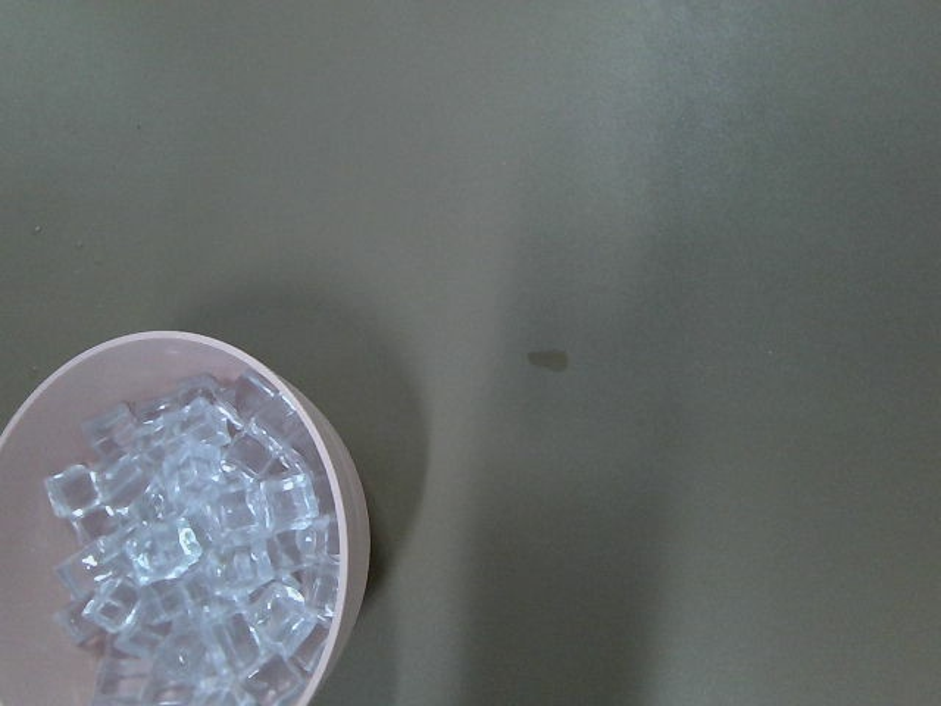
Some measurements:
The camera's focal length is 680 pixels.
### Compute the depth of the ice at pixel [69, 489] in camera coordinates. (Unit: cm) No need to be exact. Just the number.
36

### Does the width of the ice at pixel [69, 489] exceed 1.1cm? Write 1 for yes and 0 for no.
1

